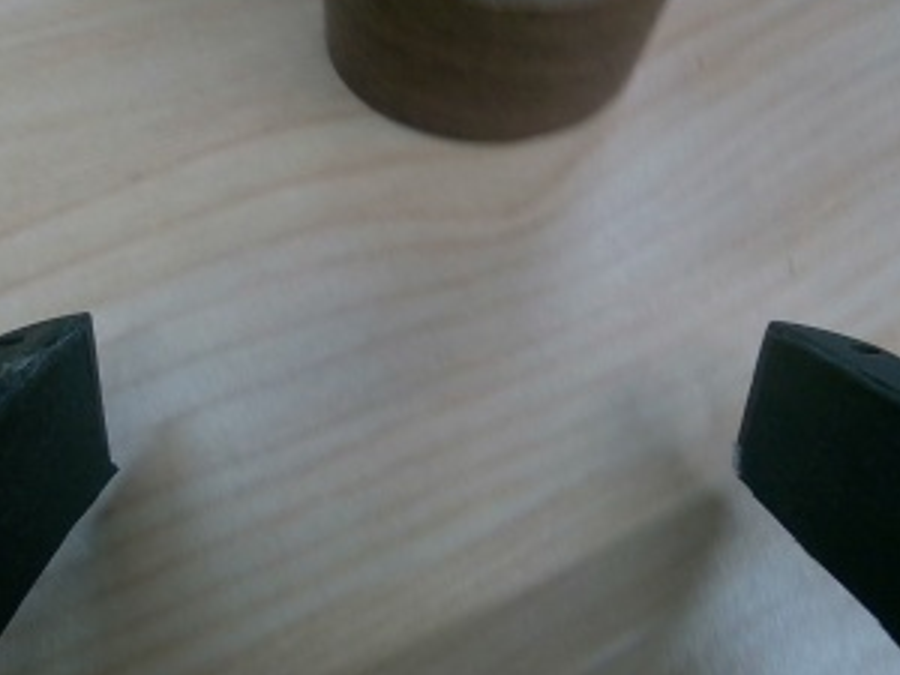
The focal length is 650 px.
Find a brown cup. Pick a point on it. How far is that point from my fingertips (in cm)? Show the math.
Where the fingertips would meet: pixel (415, 364), depth ≈ 11.4 cm
Brown cup: pixel (496, 52), depth ≈ 11.0 cm
Ahead = object depth − fingertip depth = 11.0 − 11.4 = -0.4 cm
Right of the fingertips ≈ 1.4 cm
Down from the fingertips ≈ -5.3 cm
Straight-line distance = √(ahead² + right² + down²) = √((-0.4)² + 1.4² + (-5.3)²) = 5.5 cm
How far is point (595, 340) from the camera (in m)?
0.11
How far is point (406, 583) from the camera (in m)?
0.10
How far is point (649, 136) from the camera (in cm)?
13.2
